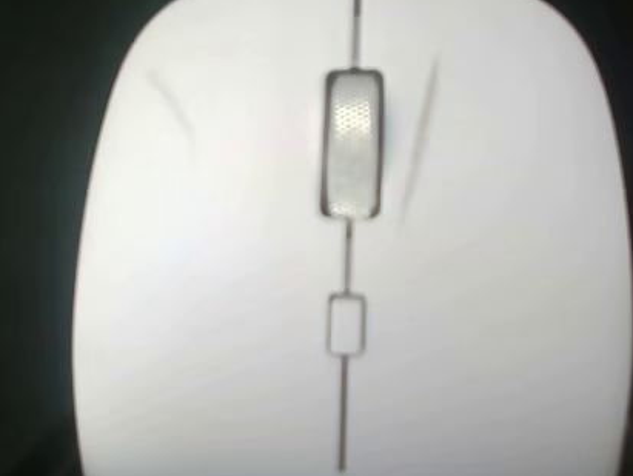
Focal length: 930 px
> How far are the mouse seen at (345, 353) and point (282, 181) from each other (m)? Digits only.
0.019
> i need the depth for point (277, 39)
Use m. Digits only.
0.103
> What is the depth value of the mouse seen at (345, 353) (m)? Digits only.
0.097
